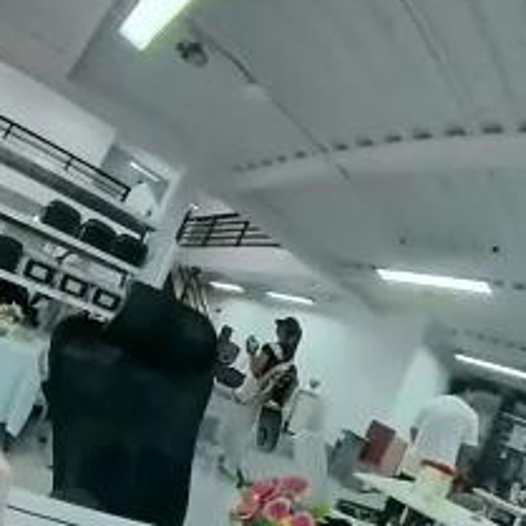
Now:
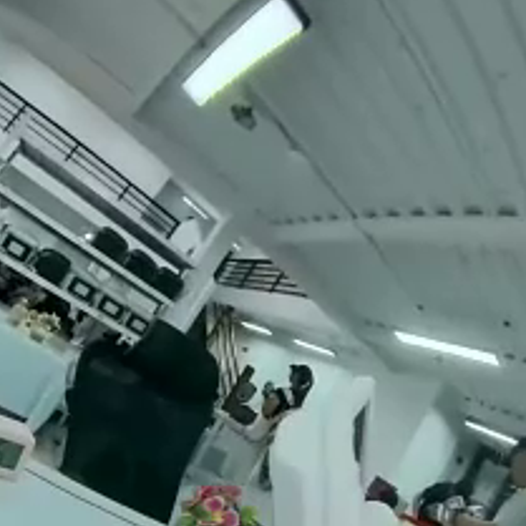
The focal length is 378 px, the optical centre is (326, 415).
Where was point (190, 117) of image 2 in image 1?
[130, 68]
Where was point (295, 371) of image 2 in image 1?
[281, 325]
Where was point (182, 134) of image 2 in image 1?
[123, 90]
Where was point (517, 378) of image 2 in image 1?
[507, 306]
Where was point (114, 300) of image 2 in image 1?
[76, 278]
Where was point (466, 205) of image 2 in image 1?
[447, 125]
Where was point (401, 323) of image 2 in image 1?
[382, 260]
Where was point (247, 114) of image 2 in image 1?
[196, 50]
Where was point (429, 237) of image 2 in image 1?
[407, 165]
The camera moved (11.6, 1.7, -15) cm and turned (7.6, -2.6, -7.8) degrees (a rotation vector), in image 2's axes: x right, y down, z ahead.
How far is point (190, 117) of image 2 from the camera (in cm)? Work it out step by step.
Match in image 1: (130, 68)
Lens distortion: too large to triangulate
Depth by eye: about 264.5 cm
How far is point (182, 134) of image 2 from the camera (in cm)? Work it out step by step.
Match in image 1: (123, 90)
Lens distortion: too large to triangulate
Depth by eye: about 295.1 cm
